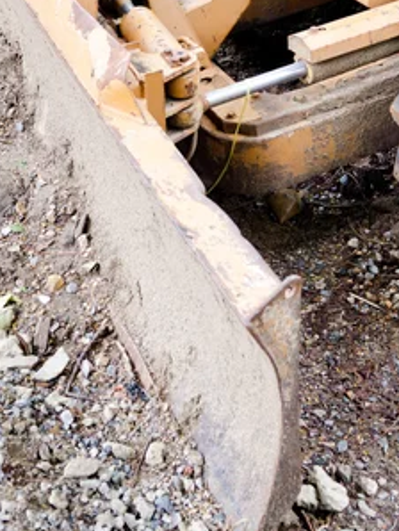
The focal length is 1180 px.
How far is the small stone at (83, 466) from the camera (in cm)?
269.1
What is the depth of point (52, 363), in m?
3.000
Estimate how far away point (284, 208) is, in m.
3.695
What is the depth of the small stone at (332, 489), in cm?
265.4
